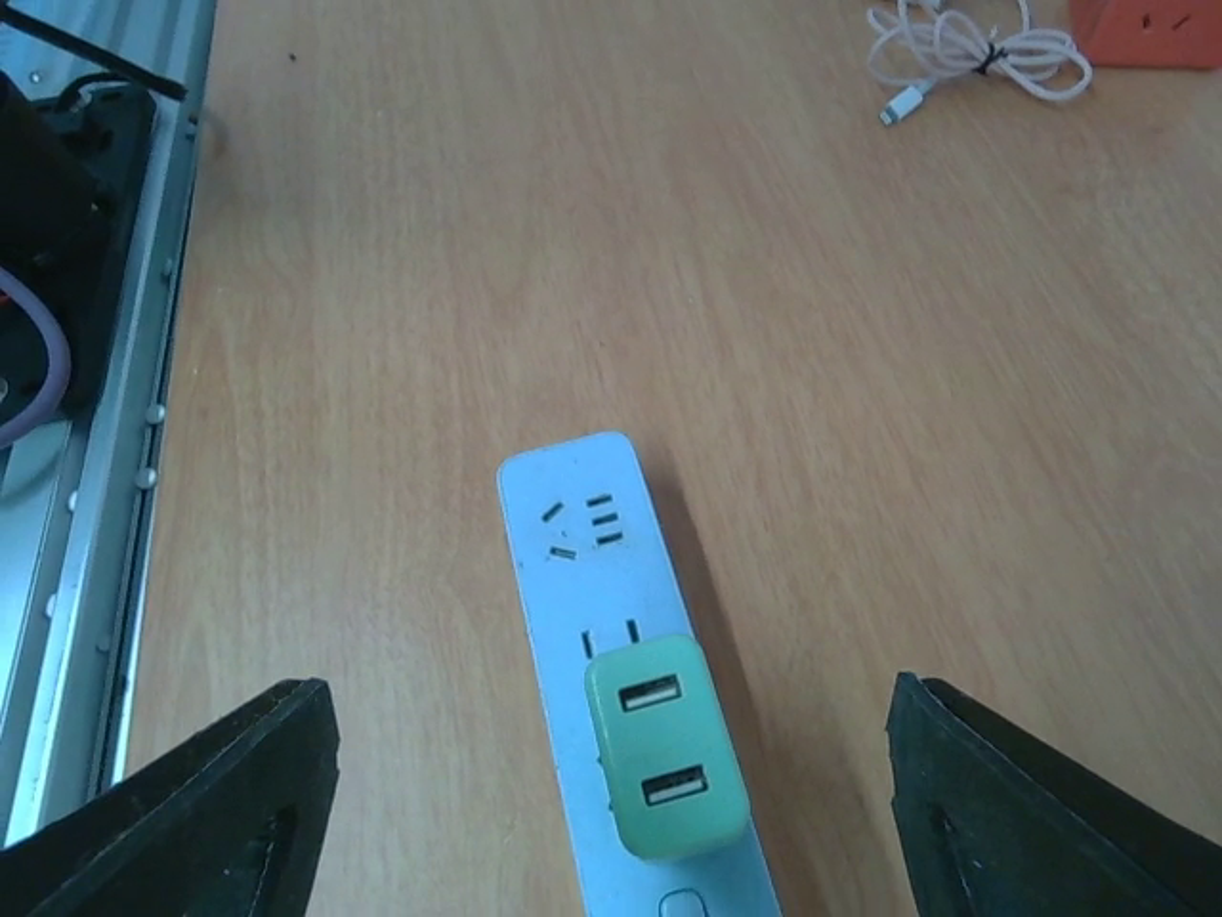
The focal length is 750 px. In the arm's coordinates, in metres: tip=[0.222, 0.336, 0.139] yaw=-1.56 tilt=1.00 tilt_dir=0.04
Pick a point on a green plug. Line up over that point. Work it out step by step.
Green plug: pixel (661, 755)
Going straight down, the gripper lands at: (624, 782)
Error right in the picture ≈ 0.007 m
Error up in the picture ≈ 0.005 m
Picture right, in the arm's axes = (cos(yaw), sin(yaw)) = (cos(-1.56), sin(-1.56)) = (0.011, -1.000)
Picture up, in the arm's axes = (-sin(yaw), cos(yaw)) = (1.000, 0.011)
Move = error right * picture right + error up * picture up = 0.007 * (0.011, -1.000) + 0.005 * (1.000, 0.011) = (0.005, -0.007) m
New position = tip + move = (0.222, 0.336) + (0.005, -0.007) = (0.227, 0.329) m
Distance to move = sqrt(0.005^2 + (-0.007)^2) = 0.009 m
Already lined up (within 0.02 m)? 0.009 < 0.02, so yes
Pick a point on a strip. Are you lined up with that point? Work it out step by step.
Strip: pixel (569, 501)
Going straight down, the gripper lands at: (624, 782)
Error right in the picture ≈ -0.017 m
Error up in the picture ≈ 0.084 m
Picture right, in the arm's axes = (cos(yaw), sin(yaw)) = (cos(-1.56), sin(-1.56)) = (0.011, -1.000)
Picture up, in the arm's axes = (-sin(yaw), cos(yaw)) = (1.000, 0.011)
Move = error right * picture right + error up * picture up = -0.017 * (0.011, -1.000) + 0.084 * (1.000, 0.011) = (0.084, 0.018) m
New position = tip + move = (0.222, 0.336) + (0.084, 0.018) = (0.306, 0.354) m
Distance to move = sqrt(0.084^2 + 0.018^2) = 0.086 m
Lined up (within 0.02 m)? 0.086 >= 0.02, so no
